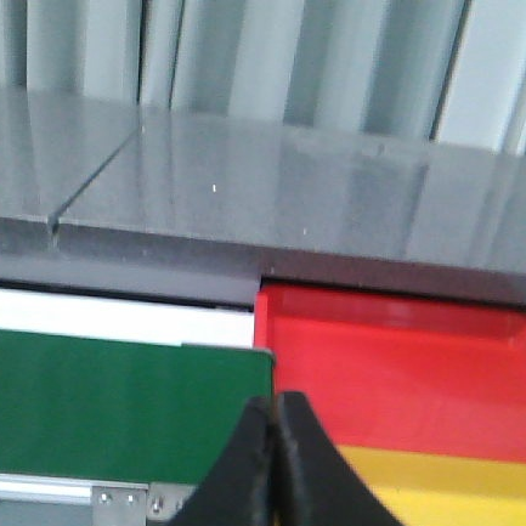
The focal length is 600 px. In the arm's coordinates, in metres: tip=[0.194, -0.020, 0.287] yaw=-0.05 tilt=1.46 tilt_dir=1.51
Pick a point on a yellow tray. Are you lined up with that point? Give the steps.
Yellow tray: at (493, 524)
Where the gripper would land, going straight down: below the image
Error right in the image ~ 0.184 m
Error up in the image ~ 0.231 m
Image right, in the arm's axes = (cos(yaw), sin(yaw)) = (cos(-0.05), sin(-0.05)) = (0.999, -0.050)
Image up, in the arm's axes = (-sin(yaw), cos(yaw)) = (0.050, 0.999)
Move = error right * image right + error up * image up = 0.184 * (0.999, -0.050) + 0.231 * (0.050, 0.999) = (0.195, 0.222) m
Goal = tip + move = (0.194, -0.020) + (0.195, 0.222) = (0.389, 0.202) m
Length of the move = sqrt(0.195**2 + 0.222**2) = 0.295 m
Lined up (within 0.02 m)? 0.295 >= 0.02, so no
